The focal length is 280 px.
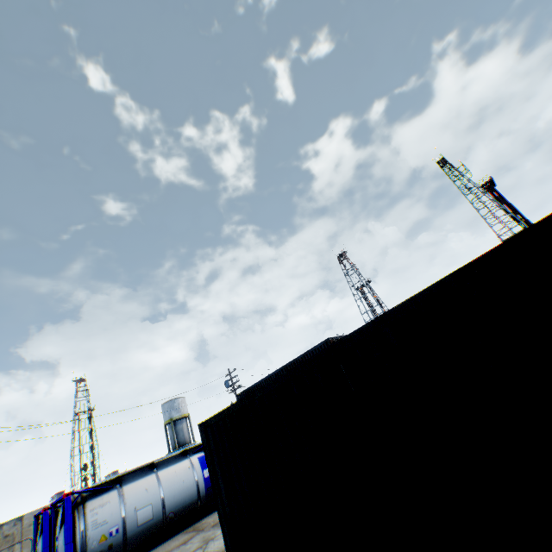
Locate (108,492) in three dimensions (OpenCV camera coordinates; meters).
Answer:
(-6.72, 8.69, 11.06)

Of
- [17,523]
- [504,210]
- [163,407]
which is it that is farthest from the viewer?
[504,210]

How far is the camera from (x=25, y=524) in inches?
773

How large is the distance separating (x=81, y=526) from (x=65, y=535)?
461 mm

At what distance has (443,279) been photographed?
3.52 meters

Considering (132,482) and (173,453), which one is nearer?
(132,482)

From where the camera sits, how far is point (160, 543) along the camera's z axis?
11.2 metres

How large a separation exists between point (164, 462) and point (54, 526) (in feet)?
14.6

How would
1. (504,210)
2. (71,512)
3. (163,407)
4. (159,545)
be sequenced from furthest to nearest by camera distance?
(504,210) → (163,407) → (159,545) → (71,512)

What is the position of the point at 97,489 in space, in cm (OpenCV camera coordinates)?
(-705, 845, 1093)

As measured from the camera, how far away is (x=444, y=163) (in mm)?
57312

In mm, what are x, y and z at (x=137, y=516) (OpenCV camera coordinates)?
(-5533, 9601, 11031)

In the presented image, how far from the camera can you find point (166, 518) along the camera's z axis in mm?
11672

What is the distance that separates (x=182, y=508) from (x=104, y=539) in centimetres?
302

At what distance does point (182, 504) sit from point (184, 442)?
38.9 metres

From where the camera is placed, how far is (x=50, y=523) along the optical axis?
42.6ft

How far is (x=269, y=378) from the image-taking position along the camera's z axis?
23312 millimetres

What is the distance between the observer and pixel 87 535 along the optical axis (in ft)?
32.6

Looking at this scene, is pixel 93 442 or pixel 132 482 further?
pixel 93 442

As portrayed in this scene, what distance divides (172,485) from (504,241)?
49.9ft

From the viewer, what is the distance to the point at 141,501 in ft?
37.3

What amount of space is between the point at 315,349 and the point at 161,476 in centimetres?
1179
